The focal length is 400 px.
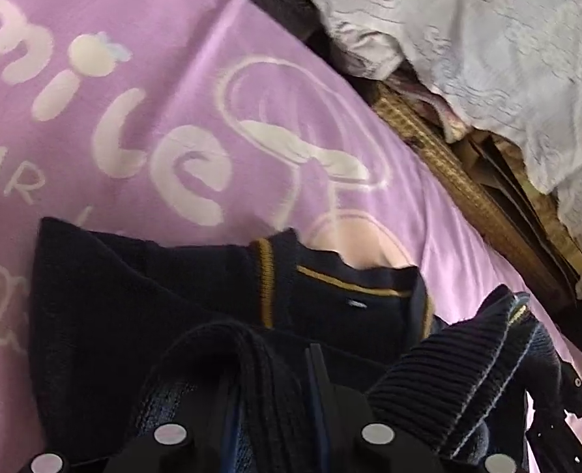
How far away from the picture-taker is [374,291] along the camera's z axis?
0.883 ft

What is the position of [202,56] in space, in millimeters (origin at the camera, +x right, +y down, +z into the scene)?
(-61, -129, 260)

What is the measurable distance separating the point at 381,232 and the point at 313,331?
120 mm

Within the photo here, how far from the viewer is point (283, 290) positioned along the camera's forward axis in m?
0.21

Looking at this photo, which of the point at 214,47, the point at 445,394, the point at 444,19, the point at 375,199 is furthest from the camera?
the point at 444,19

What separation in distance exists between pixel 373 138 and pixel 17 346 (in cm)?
31.8

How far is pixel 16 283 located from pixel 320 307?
16.3cm

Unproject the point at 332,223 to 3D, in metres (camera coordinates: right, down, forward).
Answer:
(0.029, -0.010, 0.282)

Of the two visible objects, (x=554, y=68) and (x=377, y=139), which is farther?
(x=554, y=68)

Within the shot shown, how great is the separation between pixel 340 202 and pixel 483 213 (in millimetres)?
416

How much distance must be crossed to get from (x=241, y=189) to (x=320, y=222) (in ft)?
0.21

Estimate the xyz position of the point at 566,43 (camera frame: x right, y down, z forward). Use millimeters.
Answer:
(362, -257, 390)

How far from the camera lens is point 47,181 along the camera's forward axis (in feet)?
0.50

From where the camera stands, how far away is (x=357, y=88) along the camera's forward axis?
0.51m

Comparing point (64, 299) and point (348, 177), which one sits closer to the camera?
point (64, 299)

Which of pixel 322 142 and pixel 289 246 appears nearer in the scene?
pixel 289 246

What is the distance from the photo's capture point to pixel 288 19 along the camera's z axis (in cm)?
47.8

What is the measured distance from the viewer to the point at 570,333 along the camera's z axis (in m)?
0.77

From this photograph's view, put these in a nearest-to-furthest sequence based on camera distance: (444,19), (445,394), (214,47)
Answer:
1. (445,394)
2. (214,47)
3. (444,19)

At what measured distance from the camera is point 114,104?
197 mm

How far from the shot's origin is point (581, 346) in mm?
740

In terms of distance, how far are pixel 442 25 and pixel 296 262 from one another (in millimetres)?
386

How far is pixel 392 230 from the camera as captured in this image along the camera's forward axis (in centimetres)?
31.8
